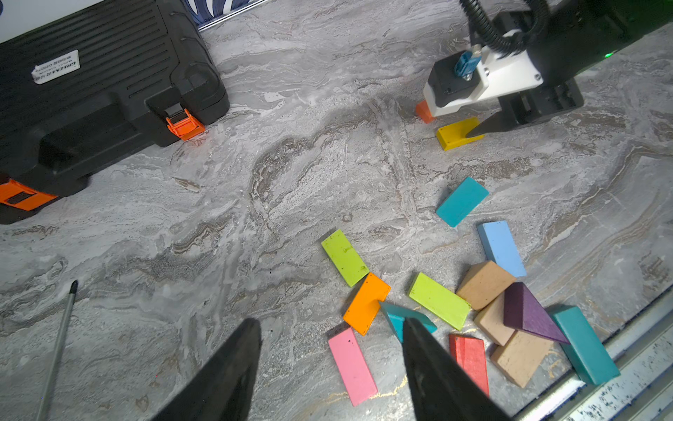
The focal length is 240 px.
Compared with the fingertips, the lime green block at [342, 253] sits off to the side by 1.3 cm right.
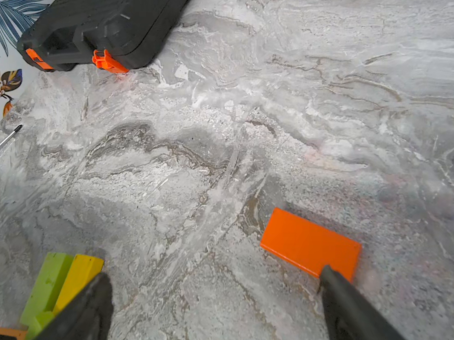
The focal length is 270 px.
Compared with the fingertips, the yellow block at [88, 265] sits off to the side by 12.5 cm left.
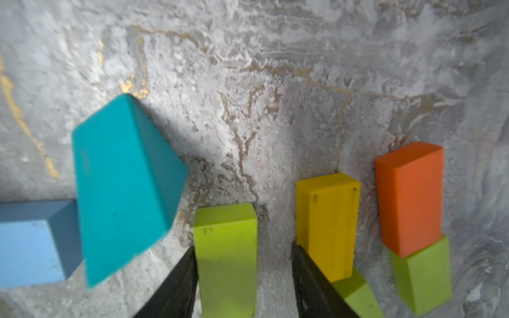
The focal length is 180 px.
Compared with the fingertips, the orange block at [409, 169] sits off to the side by 8.5 cm right.
